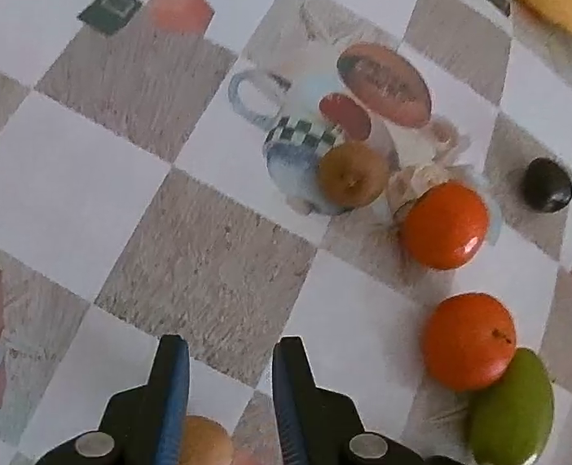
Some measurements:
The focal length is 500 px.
Could you estimate how far the small brown fruit at column 204, row 449 is from the camera? Answer in a sentence. From the lens, the small brown fruit at column 204, row 449 is about 15.0 cm away.
For this image, determine the depth of the green mango at column 511, row 411. Answer in a sentence. From the viewpoint of this photo, the green mango at column 511, row 411 is 18.4 cm away.
Tell me the distance from the viewpoint to the spot at pixel column 408, row 184. Answer in a sentence. The image puts the spot at pixel column 408, row 184 at a depth of 22.6 cm.
Judging by depth only, is the spot at pixel column 15, row 126 nearer to the viewer than the spot at pixel column 197, row 449? True or false? false
Guess how far the spot at pixel column 340, row 250 is from the lens. Answer in a sentence. The image puts the spot at pixel column 340, row 250 at a depth of 20.6 cm.
What distance separates the spot at pixel column 223, row 11 from the camera? Answer in a sentence. The image puts the spot at pixel column 223, row 11 at a depth of 21.6 cm.
From where this photo was taken, how far away is the spot at pixel column 231, row 179? Answer in a sentence. Looking through the camera, the spot at pixel column 231, row 179 is about 19.7 cm away.
